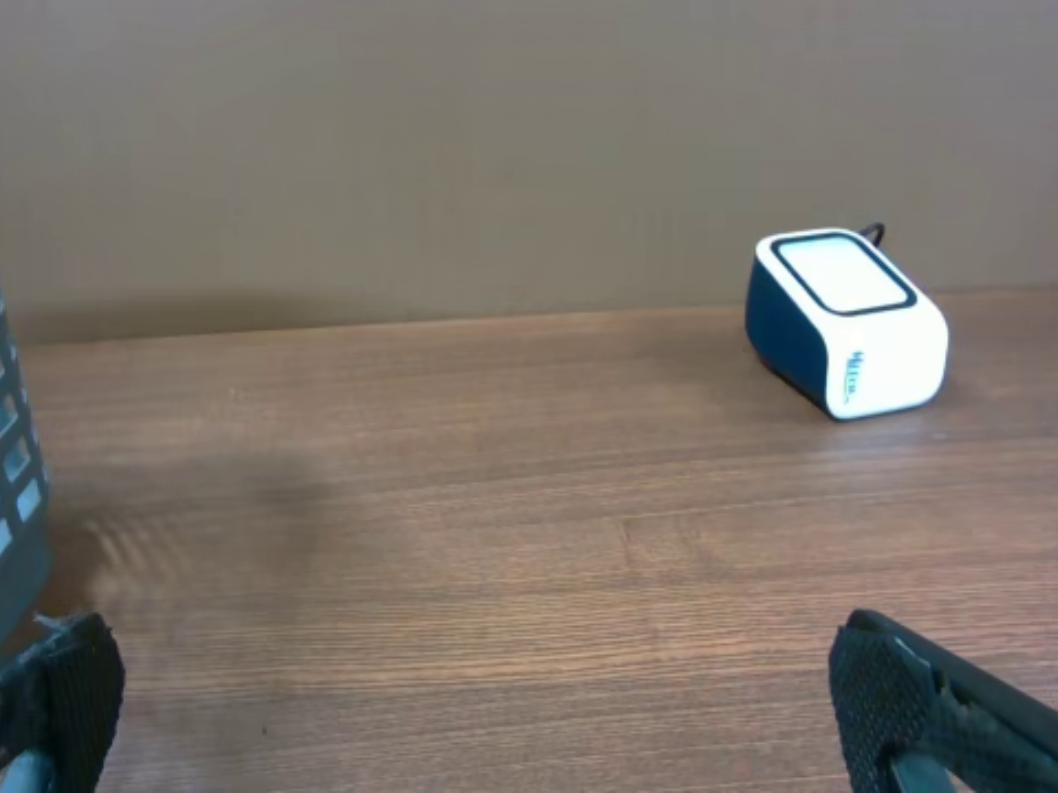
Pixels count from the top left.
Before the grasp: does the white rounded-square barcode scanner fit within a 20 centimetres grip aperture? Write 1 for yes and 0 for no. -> 1
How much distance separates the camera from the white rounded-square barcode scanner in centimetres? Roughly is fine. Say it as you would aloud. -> Forty-four centimetres.
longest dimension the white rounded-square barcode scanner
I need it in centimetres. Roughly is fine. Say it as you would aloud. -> Fourteen centimetres.
